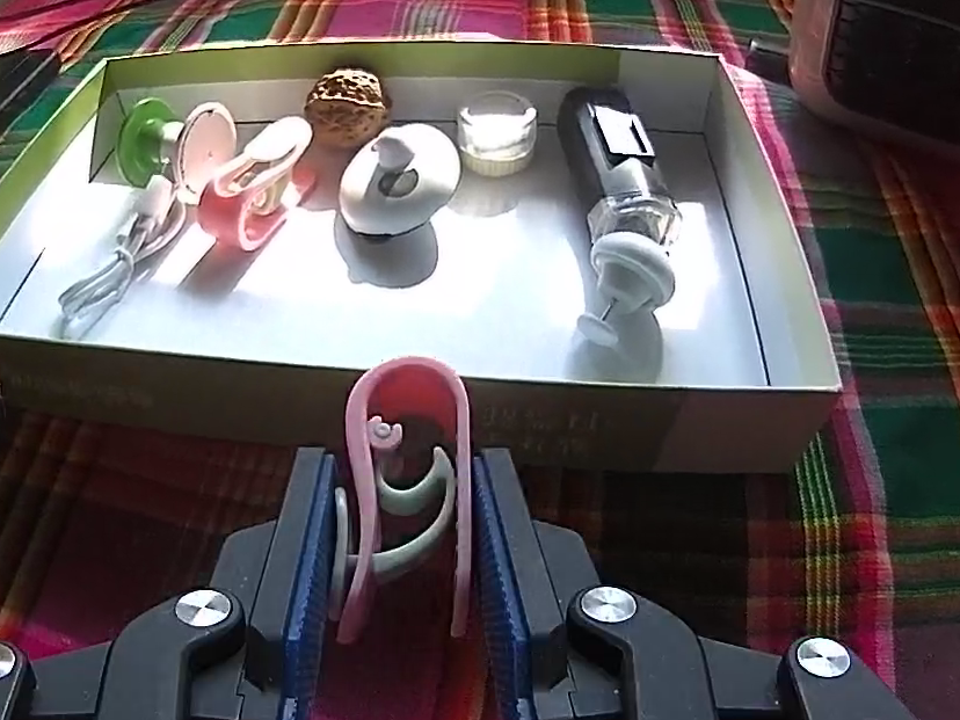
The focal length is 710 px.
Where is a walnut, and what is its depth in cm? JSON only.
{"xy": [344, 107], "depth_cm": 23.9}
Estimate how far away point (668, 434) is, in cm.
14.5
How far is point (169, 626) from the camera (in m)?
0.074
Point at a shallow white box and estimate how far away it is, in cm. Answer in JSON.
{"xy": [171, 363], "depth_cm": 15.4}
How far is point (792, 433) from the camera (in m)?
0.141
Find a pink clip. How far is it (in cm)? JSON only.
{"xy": [261, 186], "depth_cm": 21.7}
